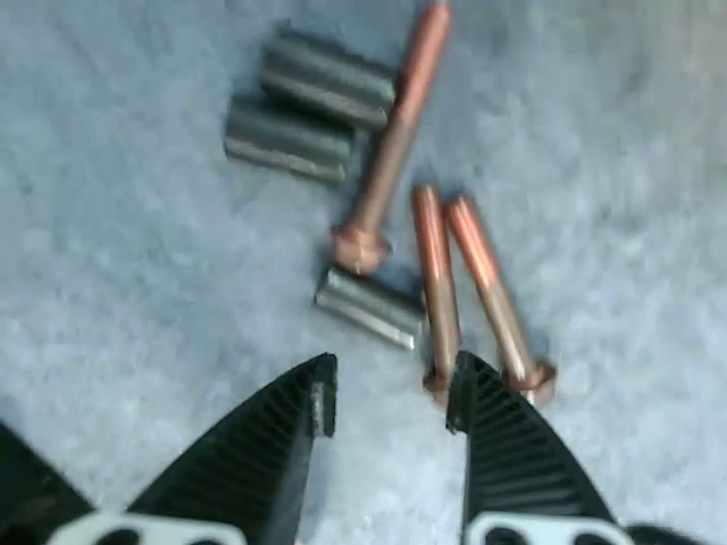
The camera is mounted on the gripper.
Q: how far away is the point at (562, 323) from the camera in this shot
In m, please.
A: 0.175 m
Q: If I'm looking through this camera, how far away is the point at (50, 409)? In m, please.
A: 0.194 m
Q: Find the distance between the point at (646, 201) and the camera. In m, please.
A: 0.158 m
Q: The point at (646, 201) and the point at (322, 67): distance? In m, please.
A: 0.105 m
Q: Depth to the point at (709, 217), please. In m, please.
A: 0.160 m
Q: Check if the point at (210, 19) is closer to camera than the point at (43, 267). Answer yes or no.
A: yes
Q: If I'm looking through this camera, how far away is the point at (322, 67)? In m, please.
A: 0.132 m
